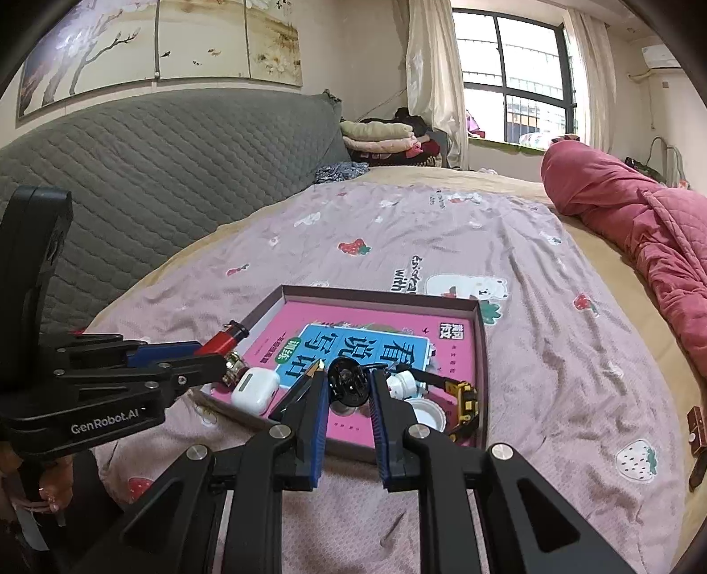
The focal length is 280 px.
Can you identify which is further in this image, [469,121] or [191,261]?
[469,121]

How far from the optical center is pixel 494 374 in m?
0.27

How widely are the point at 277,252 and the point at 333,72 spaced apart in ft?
7.50

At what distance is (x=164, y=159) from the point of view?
0.62 meters

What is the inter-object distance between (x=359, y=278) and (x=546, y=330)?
32.3cm

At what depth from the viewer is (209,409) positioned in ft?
0.82

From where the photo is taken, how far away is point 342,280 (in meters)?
0.49

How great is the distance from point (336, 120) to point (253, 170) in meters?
0.99

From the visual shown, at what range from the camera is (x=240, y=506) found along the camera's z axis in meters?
0.04

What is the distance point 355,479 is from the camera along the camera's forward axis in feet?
0.63

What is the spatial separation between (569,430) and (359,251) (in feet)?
1.62

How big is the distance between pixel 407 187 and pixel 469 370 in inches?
34.80

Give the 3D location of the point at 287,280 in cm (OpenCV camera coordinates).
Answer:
(-11.9, -1.2, 48.9)

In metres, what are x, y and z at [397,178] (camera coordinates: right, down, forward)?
(0.224, -0.560, 1.320)

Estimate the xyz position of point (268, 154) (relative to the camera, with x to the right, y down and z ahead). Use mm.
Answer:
(-371, -592, 1068)

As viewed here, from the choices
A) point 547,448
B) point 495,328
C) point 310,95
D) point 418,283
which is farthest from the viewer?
point 310,95

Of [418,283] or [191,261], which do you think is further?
[191,261]

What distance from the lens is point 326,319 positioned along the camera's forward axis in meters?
0.38

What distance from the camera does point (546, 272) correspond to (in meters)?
0.44

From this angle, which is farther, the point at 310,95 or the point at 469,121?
the point at 469,121

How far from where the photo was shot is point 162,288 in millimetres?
467

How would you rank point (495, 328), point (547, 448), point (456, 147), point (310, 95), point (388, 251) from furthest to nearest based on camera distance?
point (456, 147) > point (310, 95) > point (388, 251) > point (495, 328) > point (547, 448)

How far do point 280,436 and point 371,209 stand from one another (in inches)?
30.16
